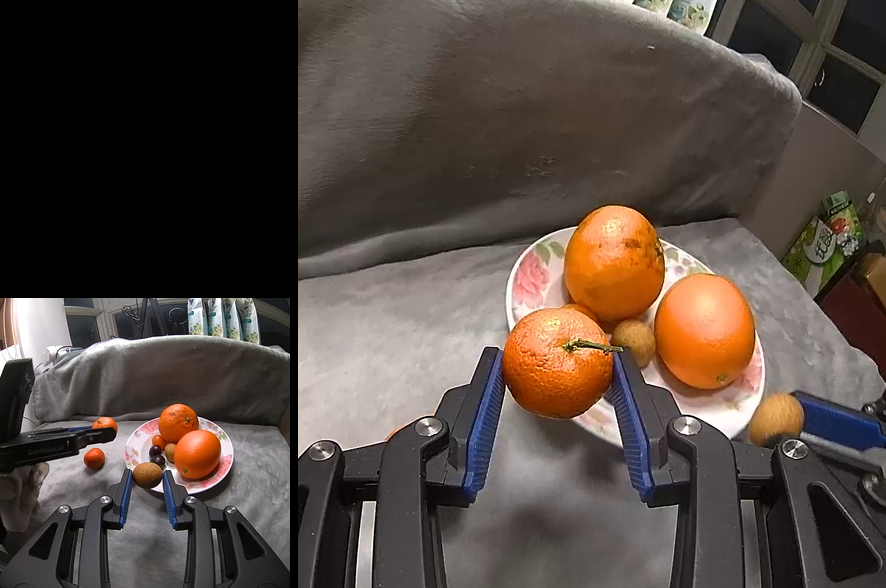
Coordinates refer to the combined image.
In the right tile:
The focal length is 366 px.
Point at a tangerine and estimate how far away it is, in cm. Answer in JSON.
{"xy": [556, 370], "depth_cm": 10.1}
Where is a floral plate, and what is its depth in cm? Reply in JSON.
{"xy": [526, 278], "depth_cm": 22.2}
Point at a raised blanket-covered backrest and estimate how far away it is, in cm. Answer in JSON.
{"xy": [386, 105], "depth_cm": 16.6}
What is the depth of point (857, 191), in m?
0.675
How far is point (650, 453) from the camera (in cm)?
7.1
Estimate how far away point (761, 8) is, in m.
1.068
